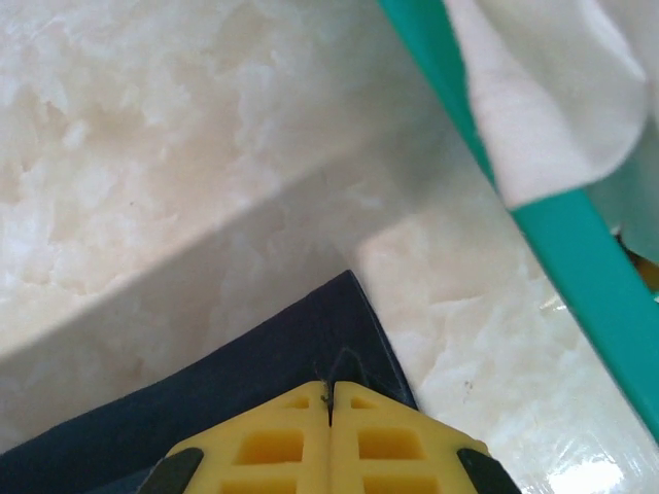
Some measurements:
**Question:** Distance, pixel 63,431 to pixel 352,234? (in m) Number only.
**Answer:** 0.188

**Question:** Range to pixel 63,431? (in m) Number only.
**Answer:** 0.215

**Question:** Camera distance of pixel 109,215? (in m) Number only.
**Answer:** 0.213

**Question:** At what distance from the camera does pixel 352,234 appear? (in m) Number only.
**Answer:** 0.190

**Question:** From where this photo was taken, how far away is pixel 232,37? (in m) Number only.
**Answer:** 0.203

**Question:** How far away from the viewer does pixel 165,148 sit? (in m) Number only.
**Answer:** 0.208

